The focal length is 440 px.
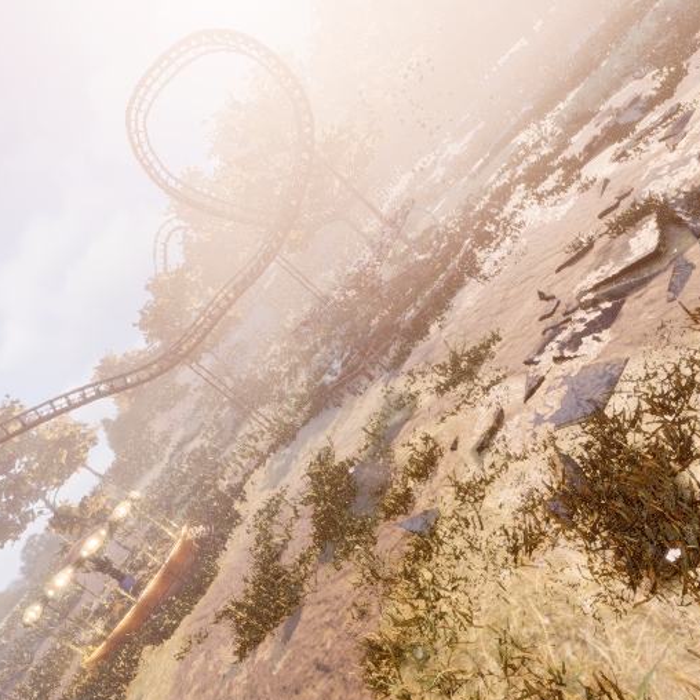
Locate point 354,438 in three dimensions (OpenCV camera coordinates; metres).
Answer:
(0.18, 3.37, 16.51)

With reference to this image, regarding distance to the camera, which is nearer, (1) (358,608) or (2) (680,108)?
(1) (358,608)

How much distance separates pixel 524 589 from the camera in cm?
543

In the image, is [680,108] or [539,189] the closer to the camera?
[680,108]

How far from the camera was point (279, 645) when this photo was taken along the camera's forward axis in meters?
10.1

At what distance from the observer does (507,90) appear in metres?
55.6

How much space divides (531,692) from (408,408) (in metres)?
10.2

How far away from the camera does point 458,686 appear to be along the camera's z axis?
5.37 metres

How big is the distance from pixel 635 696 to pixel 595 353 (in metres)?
6.30

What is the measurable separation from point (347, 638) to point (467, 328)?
10204 millimetres

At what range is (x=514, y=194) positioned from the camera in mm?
23611

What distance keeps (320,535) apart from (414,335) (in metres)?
9.52

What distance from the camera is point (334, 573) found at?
34.1 feet

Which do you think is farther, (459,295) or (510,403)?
(459,295)

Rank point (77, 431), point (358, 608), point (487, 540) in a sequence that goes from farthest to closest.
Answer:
point (77, 431) > point (358, 608) > point (487, 540)

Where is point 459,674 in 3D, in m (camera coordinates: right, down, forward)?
(1.35, 4.01, 5.32)

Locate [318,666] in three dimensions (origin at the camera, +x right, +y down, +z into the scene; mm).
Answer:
(-604, 6190, 8414)

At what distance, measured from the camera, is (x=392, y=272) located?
37392 mm

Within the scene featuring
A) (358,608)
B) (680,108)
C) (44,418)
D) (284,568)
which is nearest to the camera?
(358,608)

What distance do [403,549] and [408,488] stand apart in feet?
5.06

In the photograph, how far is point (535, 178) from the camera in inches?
859

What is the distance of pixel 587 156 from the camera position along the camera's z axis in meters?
18.1

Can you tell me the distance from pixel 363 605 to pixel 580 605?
4.72 m
